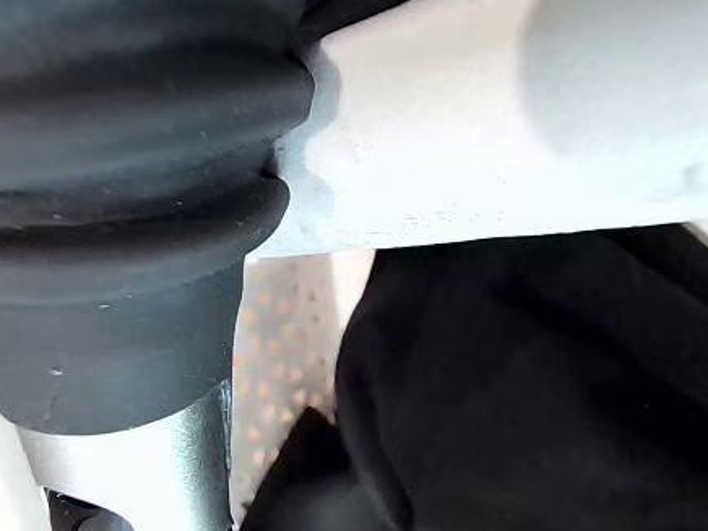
(1) how much behind point column 661, row 62 is point column 442, row 211
In cm, please. Tell me briefly.
Solution: Depth difference is 2.7 cm.
(2) What distance is point column 332, row 174 from the camera at, in cm? Tell me briefly.
Solution: Somewhere near 7.3 cm.
(3) Report the depth value at point column 323, row 159. In cm, please. Tell me briefly.
Solution: Approximately 7.3 cm.
(4) I want to know how far point column 466, row 192 is from the camera. In cm, please. Tell me briefly.
Solution: It's roughly 6.3 cm from the lens.
(5) What's the distance to point column 371, row 88 from the camera position, in cm? Tell me briefly.
Solution: About 6.0 cm from the camera.
(6) Depth of point column 400, row 226 from the viewer, in cm? Tell me briefly.
Solution: Estimated at 7.4 cm.
